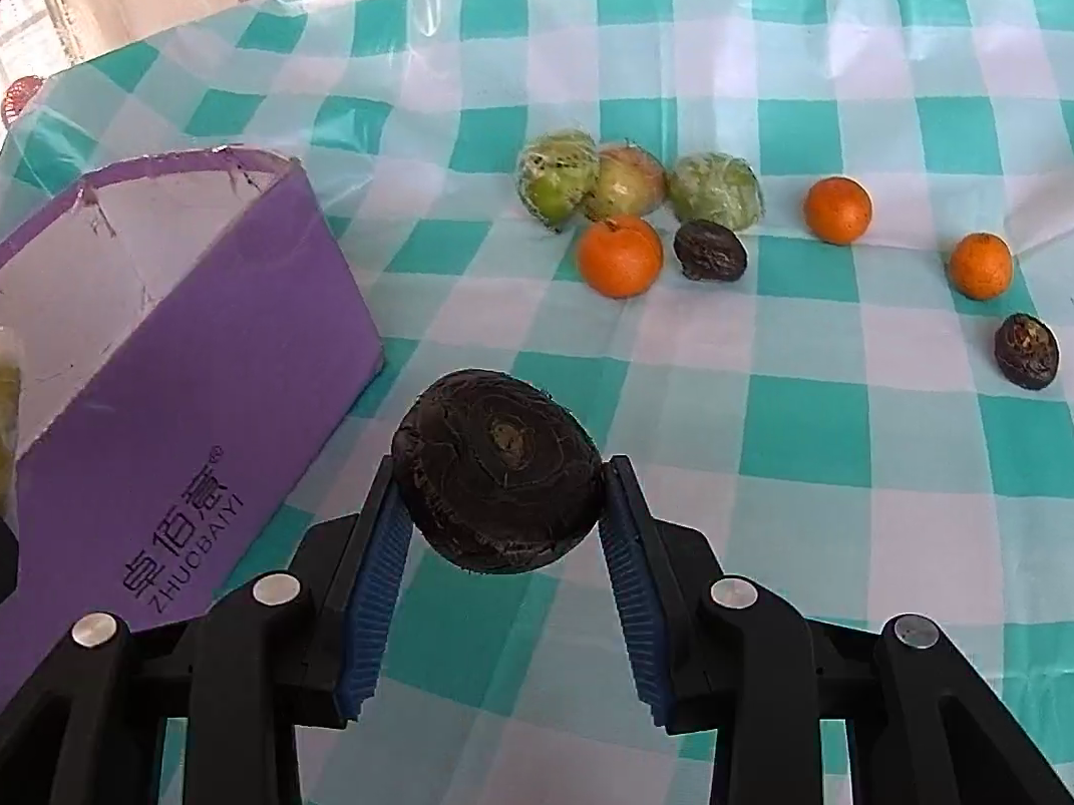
If this photo were flipped top-to-bottom, would the dark wrinkled fruit at [709, 253] appear to the right or left of the dark round fruit at [497, 474]?
Right.
Suppose the dark wrinkled fruit at [709, 253] stays put and the dark round fruit at [497, 474] gets nudged away from it. Seen from the camera, does the dark round fruit at [497, 474] slide left or right?
Left.
If the photo were flipped upside down, which of the dark round fruit at [497, 474] or the dark wrinkled fruit at [709, 253] would end up nearer the top edge?
The dark round fruit.
In a depth map coloured red for near and blue for far, would the dark round fruit at [497, 474] be bluer than the dark wrinkled fruit at [709, 253]?
No.
Would the purple box at [186, 312] be left of centre in a horizontally flipped copy of this image?
No.
Suppose the dark wrinkled fruit at [709, 253] and the dark round fruit at [497, 474] traded spots. Would the dark wrinkled fruit at [709, 253] then be farther from the camera than the dark round fruit at [497, 474]?
No.
